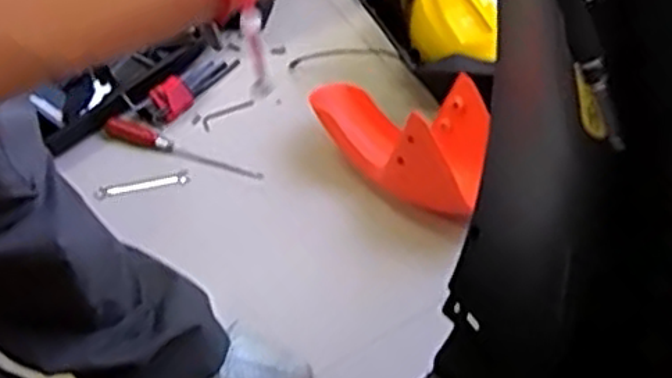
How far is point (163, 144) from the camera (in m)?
1.201
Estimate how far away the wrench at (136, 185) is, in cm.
119.7
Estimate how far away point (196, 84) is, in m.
1.253
